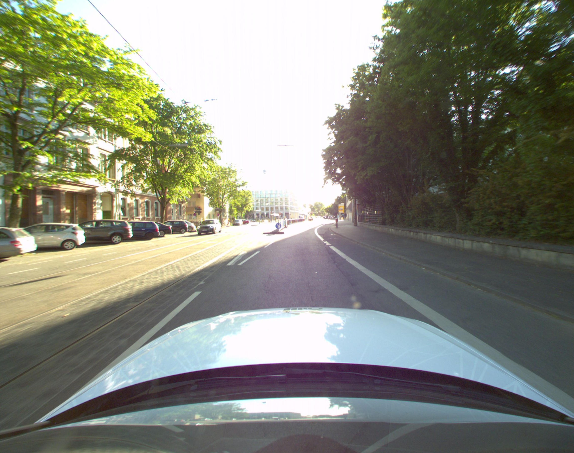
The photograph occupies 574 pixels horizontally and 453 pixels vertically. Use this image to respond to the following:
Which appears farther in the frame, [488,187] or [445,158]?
[445,158]

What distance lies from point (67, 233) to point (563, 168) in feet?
71.6

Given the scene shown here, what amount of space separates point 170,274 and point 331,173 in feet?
54.4

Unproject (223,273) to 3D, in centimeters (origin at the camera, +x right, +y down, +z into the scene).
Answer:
(-172, 126, 679)

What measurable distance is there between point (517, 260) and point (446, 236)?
382cm

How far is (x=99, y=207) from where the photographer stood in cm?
2414

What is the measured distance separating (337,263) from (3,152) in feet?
62.5

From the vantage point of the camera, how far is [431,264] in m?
7.16

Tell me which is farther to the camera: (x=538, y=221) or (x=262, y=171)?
(x=262, y=171)

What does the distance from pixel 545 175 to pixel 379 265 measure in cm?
512

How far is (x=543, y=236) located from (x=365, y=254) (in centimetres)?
539

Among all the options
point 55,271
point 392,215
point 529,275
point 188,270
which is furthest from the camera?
point 392,215

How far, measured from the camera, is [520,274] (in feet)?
18.1

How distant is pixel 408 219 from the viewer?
15.8m

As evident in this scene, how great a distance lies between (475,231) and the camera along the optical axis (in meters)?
9.57

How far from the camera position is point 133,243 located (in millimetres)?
19004

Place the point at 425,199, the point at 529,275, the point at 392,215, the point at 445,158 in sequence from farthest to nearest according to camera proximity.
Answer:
the point at 392,215 > the point at 425,199 > the point at 445,158 > the point at 529,275

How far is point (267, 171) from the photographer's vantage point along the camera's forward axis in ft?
70.4

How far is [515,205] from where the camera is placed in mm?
7634

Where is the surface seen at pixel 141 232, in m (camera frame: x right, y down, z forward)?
(-11.99, 0.44, 20.83)

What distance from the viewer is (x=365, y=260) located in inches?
336

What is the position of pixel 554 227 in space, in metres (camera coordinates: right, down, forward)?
(7.60, 0.02, 6.48)
